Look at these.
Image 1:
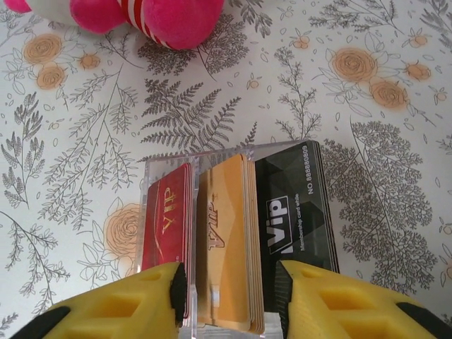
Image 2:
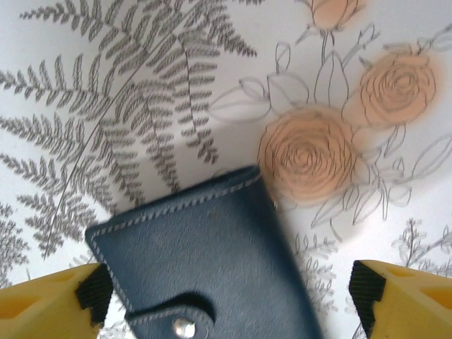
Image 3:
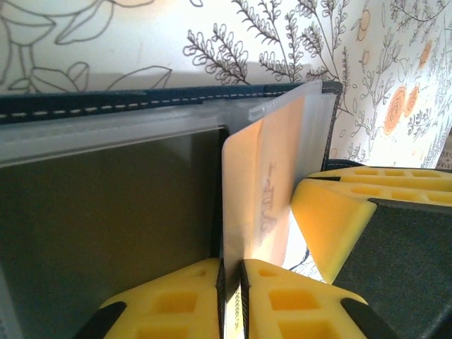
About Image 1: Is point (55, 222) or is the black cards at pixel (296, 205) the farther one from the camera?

Point (55, 222).

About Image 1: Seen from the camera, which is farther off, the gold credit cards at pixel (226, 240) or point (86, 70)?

Point (86, 70).

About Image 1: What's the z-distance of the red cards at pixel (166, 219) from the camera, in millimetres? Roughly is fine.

170 mm.

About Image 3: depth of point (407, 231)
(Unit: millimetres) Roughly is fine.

85 mm.

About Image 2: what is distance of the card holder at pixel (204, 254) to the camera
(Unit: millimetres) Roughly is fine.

109 mm.

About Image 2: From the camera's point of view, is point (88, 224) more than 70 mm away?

Yep.

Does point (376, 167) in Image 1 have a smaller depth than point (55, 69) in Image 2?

Nope.

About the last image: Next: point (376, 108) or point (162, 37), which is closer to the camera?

Point (162, 37).

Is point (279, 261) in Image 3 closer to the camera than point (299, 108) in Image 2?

Nope.

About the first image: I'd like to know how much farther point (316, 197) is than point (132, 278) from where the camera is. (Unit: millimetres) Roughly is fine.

60 mm.

